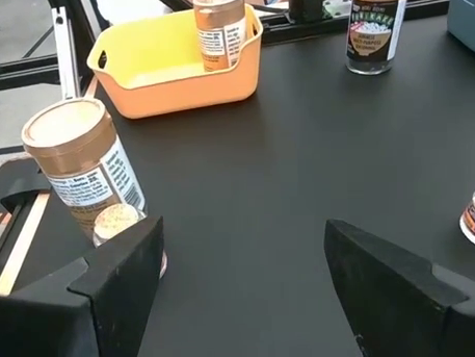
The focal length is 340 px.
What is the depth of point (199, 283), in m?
0.25
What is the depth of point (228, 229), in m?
0.28
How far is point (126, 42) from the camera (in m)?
0.47
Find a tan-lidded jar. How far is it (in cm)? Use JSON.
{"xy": [72, 143], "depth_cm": 21.4}
